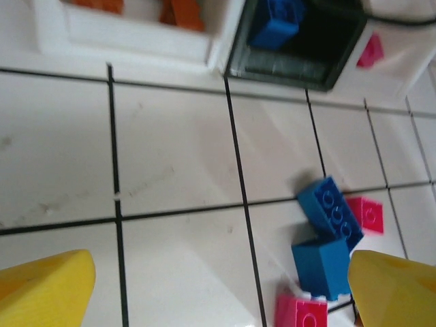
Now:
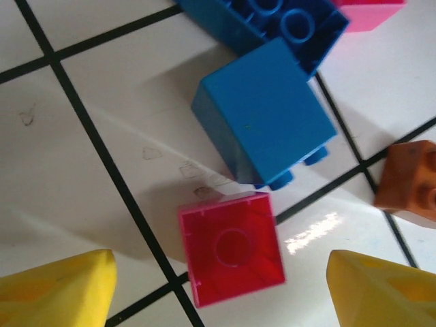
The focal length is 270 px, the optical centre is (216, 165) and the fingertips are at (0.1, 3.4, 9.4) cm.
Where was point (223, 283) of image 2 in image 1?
out of view
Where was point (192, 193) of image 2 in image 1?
[283, 289]
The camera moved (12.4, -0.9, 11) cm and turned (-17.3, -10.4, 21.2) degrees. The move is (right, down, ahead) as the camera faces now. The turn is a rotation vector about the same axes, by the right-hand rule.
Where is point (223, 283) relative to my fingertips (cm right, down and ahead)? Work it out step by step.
In image 1: out of view, so can't triangulate
Estimated depth ≈ 8.9 cm
Right of the camera = (x − centre x) × depth ÷ focal length = (223 − 216) × 8.9 ÷ 270 = 0.2 cm
Down from the camera = (y − centre y) × depth ÷ focal length = (283 − 165) × 8.9 ÷ 270 = 3.9 cm
From the fingertips = (right, down, depth) − fingertips = (0.2, 3.9, 8.9) − (0.1, 3.4, 9.4) = (0.1, 0.5, -0.5) cm
Between the fingers? yes
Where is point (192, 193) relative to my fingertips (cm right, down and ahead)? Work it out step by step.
In image 1: (283, 289)
Lens distortion: small
With the camera's turn undone = (283, 289) rotated by (17.3, 10.4, -21.2) degrees = (357, 166)
Parallax in x = 357 − 192 = 165 px
Pixels from centre = 357 − 216 = 141 px
Depth = (focal length × move right − pixels from centre × move ahead) ÷ parallax = (270 × 12.4 − 141 × 11) ÷ 165 = (3348 − 1551) ÷ 165 = 1797 ÷ 165 = 10.9 cm
Right of the camera = (x − centre x) × depth ÷ focal length = (192 − 216) × 10.9 ÷ 270 = -1.0 cm
Down from the camera = (y − centre y) × depth ÷ focal length = (193 − 165) × 10.9 ÷ 270 = 1.1 cm
From the fingertips = (right, down, depth) − fingertips = (-1.0, 1.1, 10.9) − (0.1, 3.4, 9.4) = (-1.1, -2.3, 1.5) cm
Between the fingers? no
